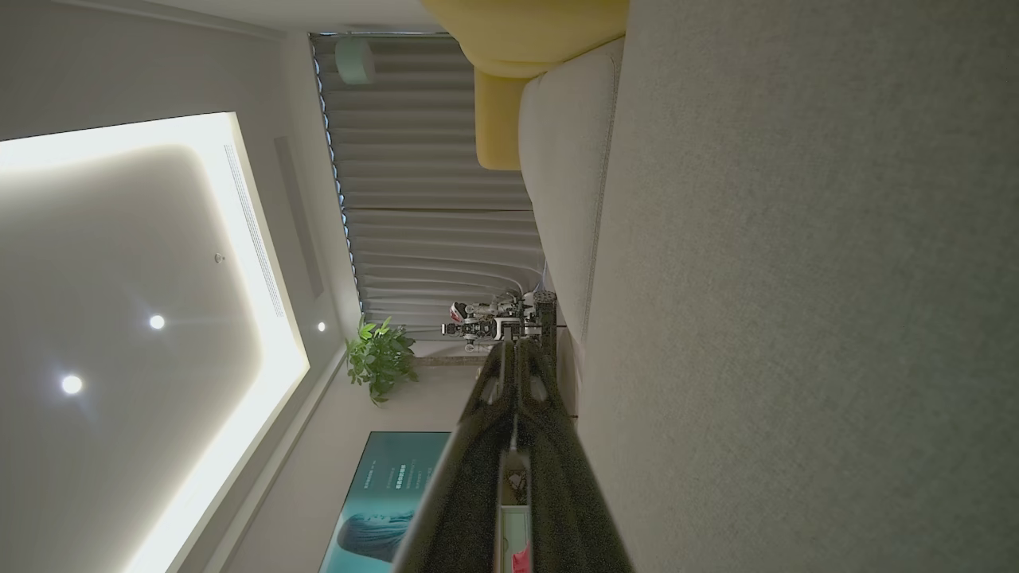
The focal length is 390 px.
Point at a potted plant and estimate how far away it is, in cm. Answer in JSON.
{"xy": [380, 357], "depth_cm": 381.2}
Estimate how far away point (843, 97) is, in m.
0.130
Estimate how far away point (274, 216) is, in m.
3.331
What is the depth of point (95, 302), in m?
1.883
